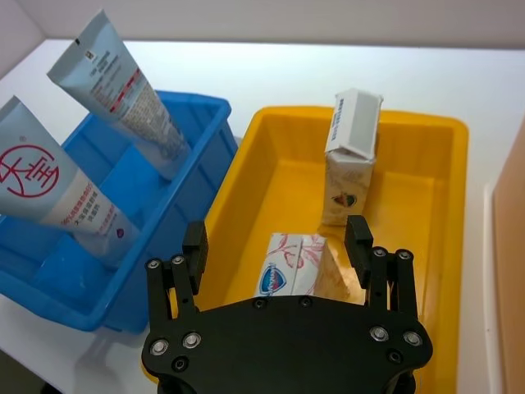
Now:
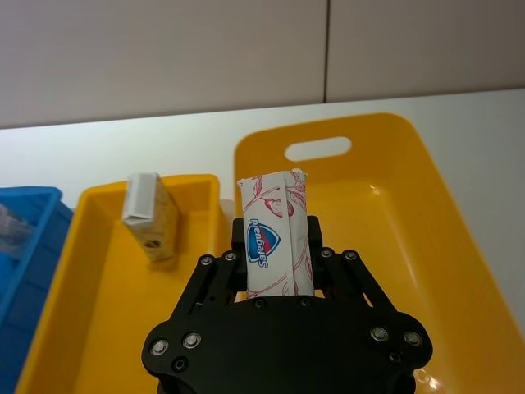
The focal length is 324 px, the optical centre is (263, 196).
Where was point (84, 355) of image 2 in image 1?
hidden
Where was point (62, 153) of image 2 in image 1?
[228, 72]
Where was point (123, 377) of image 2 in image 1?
hidden
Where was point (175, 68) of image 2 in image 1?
out of view
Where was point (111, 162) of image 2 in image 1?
[283, 90]
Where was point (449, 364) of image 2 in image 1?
out of view
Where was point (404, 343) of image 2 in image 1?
on the gripper
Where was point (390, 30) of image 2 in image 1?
out of view
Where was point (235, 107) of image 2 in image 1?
[463, 44]
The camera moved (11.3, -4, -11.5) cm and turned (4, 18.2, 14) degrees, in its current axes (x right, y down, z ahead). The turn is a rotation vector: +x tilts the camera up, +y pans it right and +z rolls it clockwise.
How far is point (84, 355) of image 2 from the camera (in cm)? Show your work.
Match in image 1: hidden, so can't triangulate
Depth ≈ 36.4 cm
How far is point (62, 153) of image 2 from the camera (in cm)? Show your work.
Match in image 1: (228, 72)
Lens distortion: small
Without the rotation = (228, 72) rotated by (-4, -18.2, -14) degrees = (90, 112)
Disparity in y = 112 - 153 = -41 px
Pixels from centre = 112 - 196 = -84 px
Depth = (focal length * move down - pixels from centre * move ahead) / disparity = (324 * (-4) - (-84) * (-11.5)) / (-41) = (-1296 - 966) / (-41) = -2262 / (-41) = 55.2 cm
